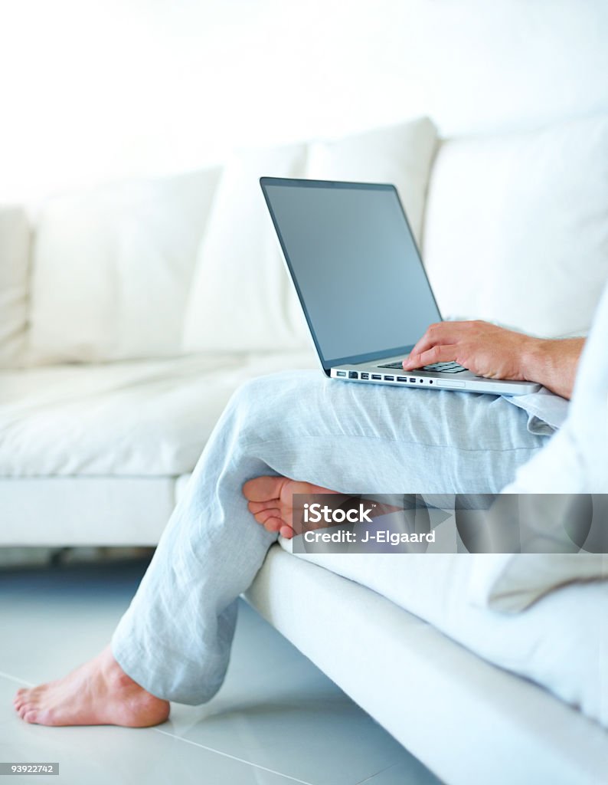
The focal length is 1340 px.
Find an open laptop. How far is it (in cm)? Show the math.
Location: (363, 284)
Edge pixels: (281, 177), (439, 387)
Size in the image = √((439 − 281)² + (387 − 177)²) = 263 px
Real size ≈ 39.1 cm
Depth = focal length × real size / size in the image = 1340 × 39.1 / 263 = 199.2 cm
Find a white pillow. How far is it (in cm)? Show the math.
Location: (252, 247)
Edge pixels: (184, 336), (426, 119)
Size in the image = √((426 − 184)² + (336 − 119)²) = 325 px
Real size ≈ 73.8 cm
Depth = focal length × real size / size in the image = 1340 × 73.8 / 325 = 304.3 cm
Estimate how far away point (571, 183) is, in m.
2.47
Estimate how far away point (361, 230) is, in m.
2.09
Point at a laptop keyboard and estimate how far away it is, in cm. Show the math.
Location: (433, 367)
Edge pixels: (378, 366), (466, 369)
Size in the image = √((466 − 378)² + (369 − 366)²) = 88 px
Real size ≈ 11.8 cm
Depth = focal length × real size / size in the image = 1340 × 11.8 / 88 = 179.7 cm
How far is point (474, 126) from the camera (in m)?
3.01
